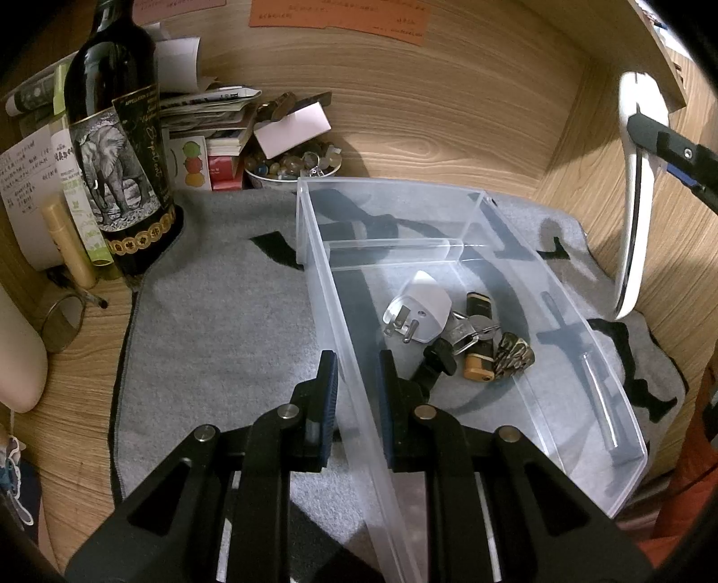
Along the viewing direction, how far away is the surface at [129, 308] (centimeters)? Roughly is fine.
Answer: The depth is 16 cm.
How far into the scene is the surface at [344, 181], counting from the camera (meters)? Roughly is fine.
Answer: Its depth is about 0.18 m.
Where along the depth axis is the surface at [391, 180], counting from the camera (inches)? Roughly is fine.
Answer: 7 in from the camera.
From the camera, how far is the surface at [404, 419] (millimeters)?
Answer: Roughly 76 mm.
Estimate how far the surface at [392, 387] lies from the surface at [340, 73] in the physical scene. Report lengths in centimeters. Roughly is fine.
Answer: It's about 33 cm.
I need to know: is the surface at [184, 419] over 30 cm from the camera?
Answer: No
